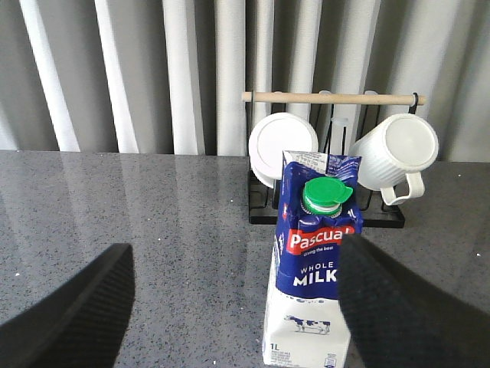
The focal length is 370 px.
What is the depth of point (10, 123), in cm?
70.6
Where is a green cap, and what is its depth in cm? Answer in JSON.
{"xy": [324, 193], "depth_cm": 27.6}
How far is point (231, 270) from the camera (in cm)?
46.8
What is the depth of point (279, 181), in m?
0.47
